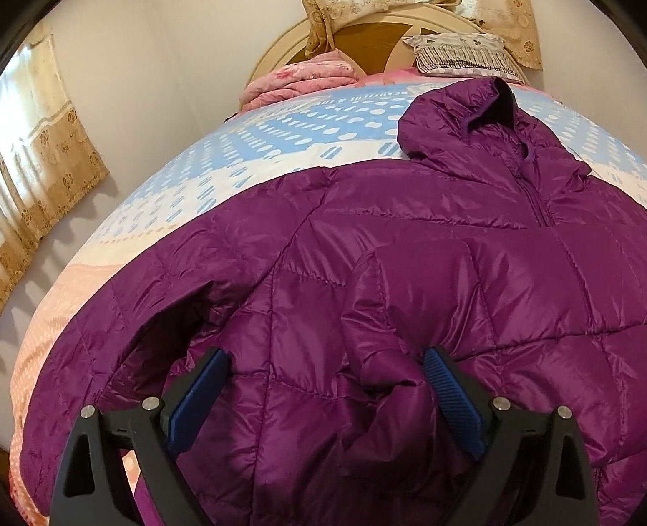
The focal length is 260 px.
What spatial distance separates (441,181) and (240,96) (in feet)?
4.342

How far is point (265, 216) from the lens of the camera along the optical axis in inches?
7.63

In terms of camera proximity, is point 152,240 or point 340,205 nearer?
point 340,205

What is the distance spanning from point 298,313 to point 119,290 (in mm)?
183

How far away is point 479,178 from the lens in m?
0.177

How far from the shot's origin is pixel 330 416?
8.9 centimetres

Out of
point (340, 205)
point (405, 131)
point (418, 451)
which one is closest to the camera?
point (418, 451)

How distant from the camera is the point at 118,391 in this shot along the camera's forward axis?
0.105 metres

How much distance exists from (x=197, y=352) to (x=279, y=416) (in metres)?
0.065

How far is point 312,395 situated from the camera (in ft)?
0.320

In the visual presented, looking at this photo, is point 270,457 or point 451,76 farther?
point 451,76

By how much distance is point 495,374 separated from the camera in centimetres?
8.0

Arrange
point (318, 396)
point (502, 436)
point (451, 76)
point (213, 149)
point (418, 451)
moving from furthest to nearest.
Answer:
point (451, 76)
point (213, 149)
point (318, 396)
point (418, 451)
point (502, 436)

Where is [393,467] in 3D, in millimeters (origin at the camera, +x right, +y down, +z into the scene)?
(23, 67, 62)

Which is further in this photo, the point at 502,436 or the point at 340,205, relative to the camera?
the point at 340,205

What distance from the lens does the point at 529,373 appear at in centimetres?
7.4

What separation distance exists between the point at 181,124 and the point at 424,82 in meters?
1.827

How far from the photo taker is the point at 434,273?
0.391ft

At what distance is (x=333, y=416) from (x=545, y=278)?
0.434 ft

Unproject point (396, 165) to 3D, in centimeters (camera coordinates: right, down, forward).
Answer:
(6.6, -8.9, 21.7)

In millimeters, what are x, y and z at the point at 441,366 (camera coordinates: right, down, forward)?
(45, 39, 84)

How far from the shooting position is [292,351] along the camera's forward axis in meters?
0.114

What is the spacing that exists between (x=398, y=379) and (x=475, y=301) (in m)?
0.058
